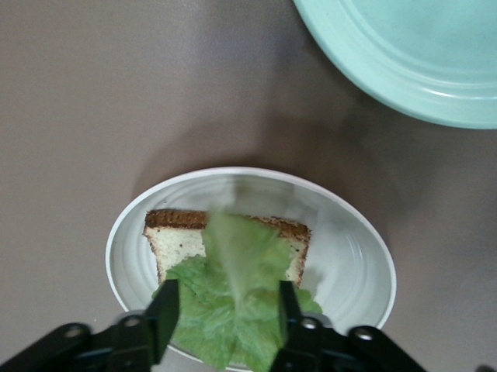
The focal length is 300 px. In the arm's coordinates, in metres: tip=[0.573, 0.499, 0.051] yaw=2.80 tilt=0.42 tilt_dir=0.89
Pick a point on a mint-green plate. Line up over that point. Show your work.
Mint-green plate: pixel (422, 56)
Where the gripper would land: (231, 294)
Gap right in the image ≈ 0.083 m
Gap up in the image ≈ 0.118 m
Image right, in the arm's axes = (cos(yaw), sin(yaw)) = (cos(2.80), sin(2.80)) = (-0.942, 0.335)
Image up, in the arm's axes = (-sin(yaw), cos(yaw)) = (-0.335, -0.942)
Move = gap right × image right + gap up × image up = 0.083 × (-0.942, 0.335) + 0.118 × (-0.335, -0.942) = (-0.118, -0.083) m
Target = tip + move = (0.573, 0.499) + (-0.118, -0.083) = (0.455, 0.416) m
Length of the move = √((-0.118)² + (-0.083)²) = 0.144 m
Already lined up (within 0.02 m)? 0.144 ≥ 0.02, so no
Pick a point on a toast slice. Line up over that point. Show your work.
Toast slice: pixel (173, 230)
Where the gripper would land: (231, 294)
Gap right in the image ≈ -0.045 m
Gap up in the image ≈ 0.012 m
Image right, in the arm's axes = (cos(yaw), sin(yaw)) = (cos(2.80), sin(2.80)) = (-0.942, 0.335)
Image up, in the arm's axes = (-sin(yaw), cos(yaw)) = (-0.335, -0.942)
Move = gap right × image right + gap up × image up = -0.045 × (-0.942, 0.335) + 0.012 × (-0.335, -0.942) = (0.038, -0.026) m
Target = tip + move = (0.573, 0.499) + (0.038, -0.026) = (0.611, 0.473) m
Length of the move = √(0.038² + (-0.026)²) = 0.046 m
Already lined up (within 0.02 m)? 0.046 ≥ 0.02, so no
